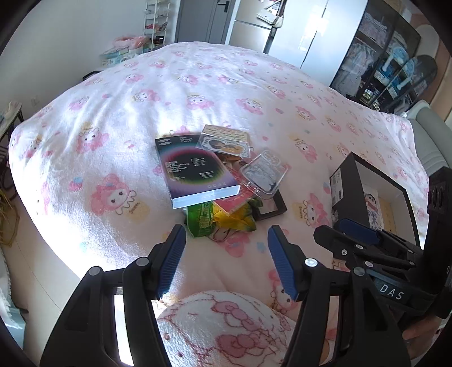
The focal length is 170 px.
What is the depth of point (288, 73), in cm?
79.6
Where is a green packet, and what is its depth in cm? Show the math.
Pixel: (200, 214)
Endpoints: (186, 221), (213, 218)
Apparent size = √((213 − 186)² + (221 − 218)²) = 27 px
Actual size ≈ 4.5 cm
Depth = focal length × actual size / apparent size = 170 × 4.5 / 27 = 28.3 cm
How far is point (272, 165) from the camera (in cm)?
36.3
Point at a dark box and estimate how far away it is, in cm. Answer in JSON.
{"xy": [353, 174], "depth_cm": 32.0}
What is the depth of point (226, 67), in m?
0.692
